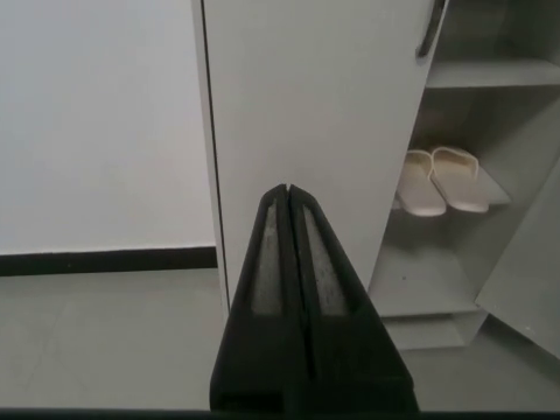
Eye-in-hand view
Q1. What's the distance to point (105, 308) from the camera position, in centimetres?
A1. About 74.9 centimetres

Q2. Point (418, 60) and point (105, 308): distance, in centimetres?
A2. About 70.3 centimetres

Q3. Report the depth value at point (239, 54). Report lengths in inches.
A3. About 13.4 inches

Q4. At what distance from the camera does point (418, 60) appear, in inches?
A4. About 14.6 inches

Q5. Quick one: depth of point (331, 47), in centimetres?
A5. About 35.0 centimetres

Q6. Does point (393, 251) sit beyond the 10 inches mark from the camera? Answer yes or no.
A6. Yes

